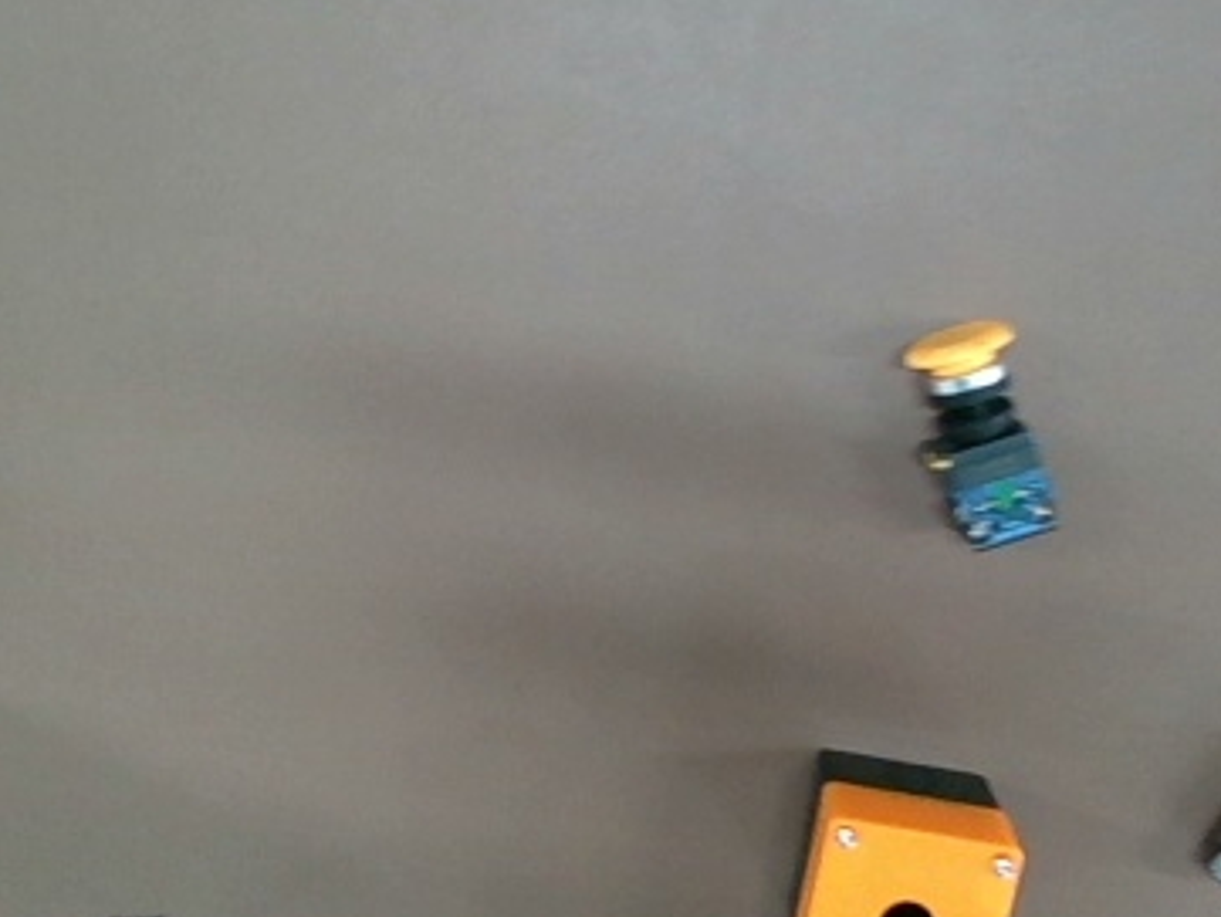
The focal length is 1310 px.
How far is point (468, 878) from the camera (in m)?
0.560
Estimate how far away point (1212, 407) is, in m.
0.500
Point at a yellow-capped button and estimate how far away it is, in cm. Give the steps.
Pixel: (965, 346)
Endpoints: (906, 368), (1012, 333)
Apparent size = sqrt((1012 - 906)^2 + (368 - 333)^2) = 112 px
Real size: about 3.9 cm
Depth = focal length * real size / apparent size = 1310 * 3.9 / 112 = 45.6 cm
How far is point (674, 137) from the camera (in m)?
0.488
